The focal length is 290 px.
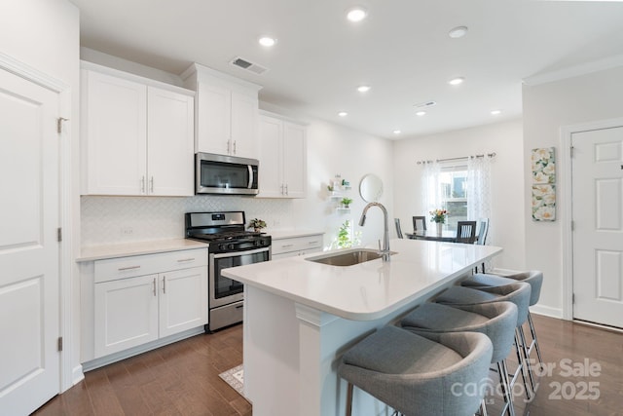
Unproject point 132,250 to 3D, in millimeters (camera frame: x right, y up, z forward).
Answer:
(-1545, -370, 2514)

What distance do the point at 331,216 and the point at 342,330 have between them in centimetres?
388

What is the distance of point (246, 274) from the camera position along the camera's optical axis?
1.59 meters

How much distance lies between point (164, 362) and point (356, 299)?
2.14 metres

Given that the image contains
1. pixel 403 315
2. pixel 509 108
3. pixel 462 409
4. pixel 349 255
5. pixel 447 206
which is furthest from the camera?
pixel 447 206

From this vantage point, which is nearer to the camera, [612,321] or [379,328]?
[379,328]

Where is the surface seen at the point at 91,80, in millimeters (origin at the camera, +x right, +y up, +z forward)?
(-1838, 1063, 2424)

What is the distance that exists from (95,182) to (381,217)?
16.5 ft

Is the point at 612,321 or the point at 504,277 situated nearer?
the point at 504,277

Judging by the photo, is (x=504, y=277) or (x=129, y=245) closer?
(x=504, y=277)

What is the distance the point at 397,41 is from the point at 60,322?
3507 mm

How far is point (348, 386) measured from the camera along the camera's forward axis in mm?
1213

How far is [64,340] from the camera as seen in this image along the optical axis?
2.08 meters

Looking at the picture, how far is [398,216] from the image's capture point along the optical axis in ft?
21.6

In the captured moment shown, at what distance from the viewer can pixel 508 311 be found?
1383 millimetres

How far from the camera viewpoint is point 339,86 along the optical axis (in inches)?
144

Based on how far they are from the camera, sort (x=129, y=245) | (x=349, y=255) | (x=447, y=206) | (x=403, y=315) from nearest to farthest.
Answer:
(x=403, y=315), (x=349, y=255), (x=129, y=245), (x=447, y=206)

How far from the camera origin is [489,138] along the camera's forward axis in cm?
537

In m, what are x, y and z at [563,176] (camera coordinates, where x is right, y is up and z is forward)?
(2.85, 0.35, 3.29)

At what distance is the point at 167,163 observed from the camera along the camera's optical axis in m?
2.92

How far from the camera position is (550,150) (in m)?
3.35

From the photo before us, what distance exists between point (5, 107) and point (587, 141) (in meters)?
5.01

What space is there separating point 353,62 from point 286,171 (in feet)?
5.36
